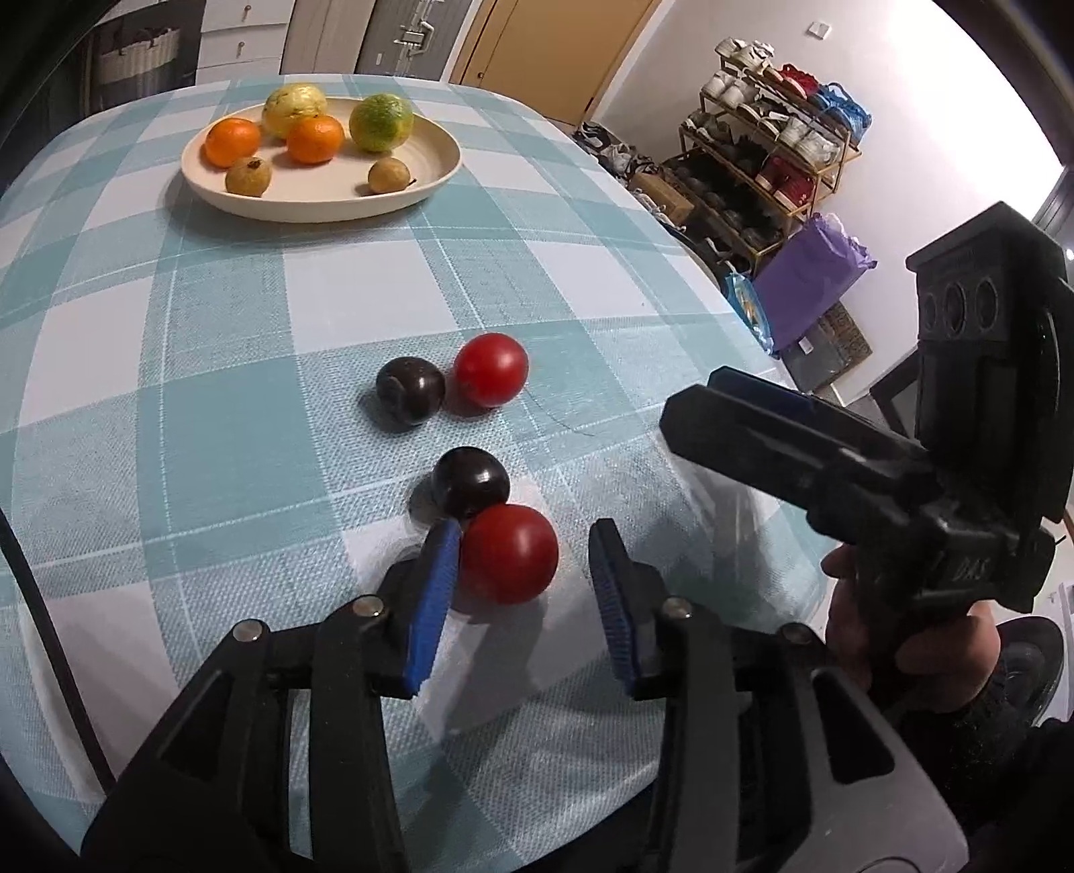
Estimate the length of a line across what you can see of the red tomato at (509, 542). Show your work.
Actual size ≈ 3.2 cm
Edges: (509, 503), (509, 604)
Apparent size = 604 - 503 = 101 px
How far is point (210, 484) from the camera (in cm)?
11.1
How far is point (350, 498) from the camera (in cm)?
13.1
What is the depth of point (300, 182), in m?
0.20
